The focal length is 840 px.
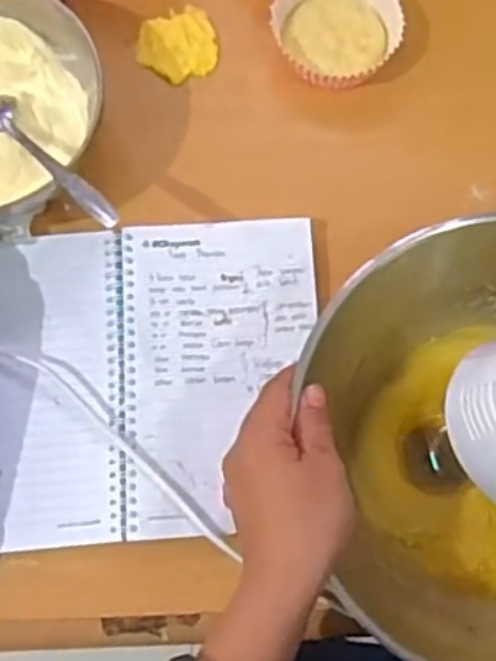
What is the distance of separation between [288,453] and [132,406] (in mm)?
157

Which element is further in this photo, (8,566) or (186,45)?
(186,45)

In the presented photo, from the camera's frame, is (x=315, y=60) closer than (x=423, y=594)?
No

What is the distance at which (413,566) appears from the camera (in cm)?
51.1

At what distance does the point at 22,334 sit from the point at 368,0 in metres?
0.349

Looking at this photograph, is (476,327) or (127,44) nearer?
(476,327)

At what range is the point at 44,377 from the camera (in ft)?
1.852

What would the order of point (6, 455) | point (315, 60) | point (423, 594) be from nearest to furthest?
point (423, 594), point (6, 455), point (315, 60)

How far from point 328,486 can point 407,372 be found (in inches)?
5.73

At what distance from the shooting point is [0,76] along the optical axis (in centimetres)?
59.1

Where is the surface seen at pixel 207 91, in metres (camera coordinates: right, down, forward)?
(-0.030, -0.178, 0.625)

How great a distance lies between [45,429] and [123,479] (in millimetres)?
62

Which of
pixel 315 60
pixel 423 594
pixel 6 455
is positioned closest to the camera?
pixel 423 594

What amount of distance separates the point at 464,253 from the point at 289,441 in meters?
0.195

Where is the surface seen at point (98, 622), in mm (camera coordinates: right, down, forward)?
(-93, 182, 535)

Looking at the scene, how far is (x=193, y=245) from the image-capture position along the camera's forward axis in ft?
1.917

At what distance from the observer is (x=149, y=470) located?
54.4 cm

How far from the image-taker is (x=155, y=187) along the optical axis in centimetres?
60.7

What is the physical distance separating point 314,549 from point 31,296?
0.918ft

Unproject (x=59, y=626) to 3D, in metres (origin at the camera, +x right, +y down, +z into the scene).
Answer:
(-0.117, 0.184, 0.535)

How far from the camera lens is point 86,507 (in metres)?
0.542

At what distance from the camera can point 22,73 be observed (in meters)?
0.590

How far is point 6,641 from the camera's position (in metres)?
0.537
